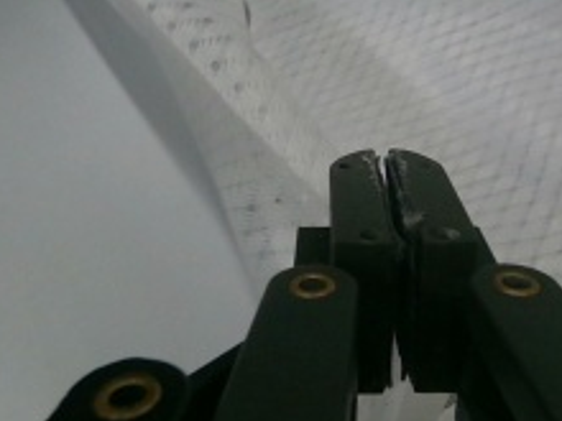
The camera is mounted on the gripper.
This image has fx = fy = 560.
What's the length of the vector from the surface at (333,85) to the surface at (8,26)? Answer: 6.8 inches
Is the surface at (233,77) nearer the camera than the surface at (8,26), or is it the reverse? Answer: the surface at (233,77)
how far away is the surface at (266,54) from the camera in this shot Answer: 8.3 inches
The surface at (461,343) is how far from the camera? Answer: 3.0 inches
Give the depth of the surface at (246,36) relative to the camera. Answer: 8.2 inches
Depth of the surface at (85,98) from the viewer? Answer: 9.3 inches
